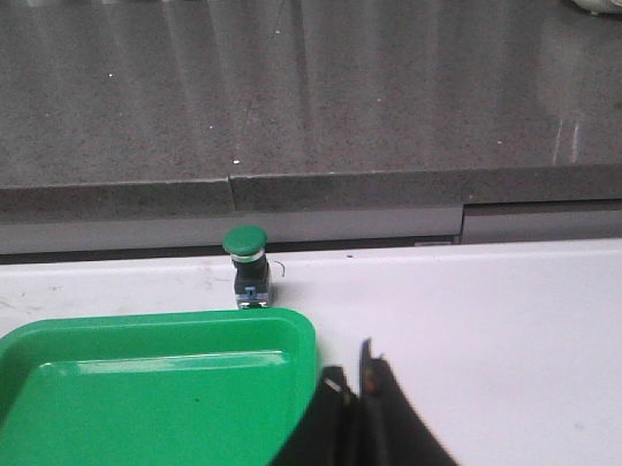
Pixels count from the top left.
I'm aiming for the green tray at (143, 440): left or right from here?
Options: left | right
left
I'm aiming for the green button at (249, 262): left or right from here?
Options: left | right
left
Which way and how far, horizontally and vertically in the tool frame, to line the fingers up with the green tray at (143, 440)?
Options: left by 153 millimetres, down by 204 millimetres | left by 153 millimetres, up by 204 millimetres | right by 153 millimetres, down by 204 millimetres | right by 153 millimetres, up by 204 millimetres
left by 153 millimetres, down by 204 millimetres
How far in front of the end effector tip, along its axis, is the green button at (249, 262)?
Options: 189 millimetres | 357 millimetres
357 millimetres
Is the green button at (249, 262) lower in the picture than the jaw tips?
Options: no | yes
no
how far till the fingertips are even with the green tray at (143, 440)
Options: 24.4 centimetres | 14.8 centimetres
24.4 centimetres
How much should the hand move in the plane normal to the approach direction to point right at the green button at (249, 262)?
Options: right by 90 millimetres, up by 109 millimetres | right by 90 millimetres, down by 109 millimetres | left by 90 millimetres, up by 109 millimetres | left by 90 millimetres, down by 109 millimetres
left by 90 millimetres, down by 109 millimetres
